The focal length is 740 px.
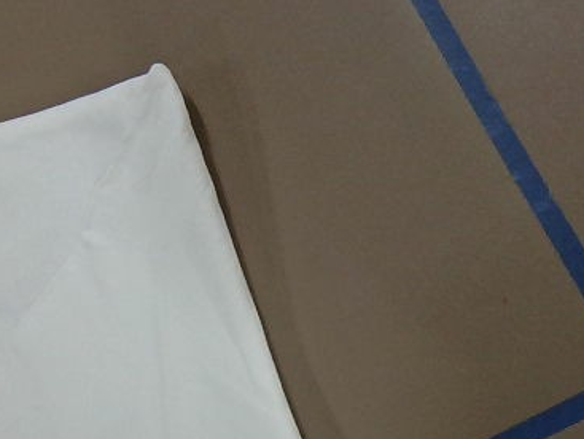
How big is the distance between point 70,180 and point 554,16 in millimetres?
249

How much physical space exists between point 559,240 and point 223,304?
154 mm

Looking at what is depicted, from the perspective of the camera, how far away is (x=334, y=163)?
333 mm

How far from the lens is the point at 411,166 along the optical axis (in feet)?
1.04

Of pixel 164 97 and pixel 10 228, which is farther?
pixel 10 228

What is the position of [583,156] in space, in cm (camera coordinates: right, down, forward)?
(11.7, -2.6, 28.7)

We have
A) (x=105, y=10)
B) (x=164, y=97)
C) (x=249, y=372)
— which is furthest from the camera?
(x=105, y=10)

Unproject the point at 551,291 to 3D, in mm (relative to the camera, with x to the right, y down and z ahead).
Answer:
(105, 29, 289)

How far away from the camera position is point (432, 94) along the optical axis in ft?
1.04

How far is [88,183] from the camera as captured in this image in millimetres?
390

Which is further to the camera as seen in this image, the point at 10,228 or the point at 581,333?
the point at 10,228

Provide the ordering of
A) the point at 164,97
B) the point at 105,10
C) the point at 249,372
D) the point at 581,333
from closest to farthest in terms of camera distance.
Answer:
the point at 581,333 < the point at 249,372 < the point at 164,97 < the point at 105,10

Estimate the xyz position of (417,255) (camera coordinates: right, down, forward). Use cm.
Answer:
(5.4, 1.5, 31.4)

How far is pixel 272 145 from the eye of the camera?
34.7 centimetres

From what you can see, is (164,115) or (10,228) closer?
(164,115)

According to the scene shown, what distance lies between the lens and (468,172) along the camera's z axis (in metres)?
0.31

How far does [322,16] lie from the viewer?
1.116ft

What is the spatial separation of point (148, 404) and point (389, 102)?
185 millimetres

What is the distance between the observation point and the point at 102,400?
37.6 cm

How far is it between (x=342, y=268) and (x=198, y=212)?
0.249 feet

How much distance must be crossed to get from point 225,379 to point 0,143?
7.20 inches

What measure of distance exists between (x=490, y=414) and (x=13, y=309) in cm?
25.5

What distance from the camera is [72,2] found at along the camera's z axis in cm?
40.1
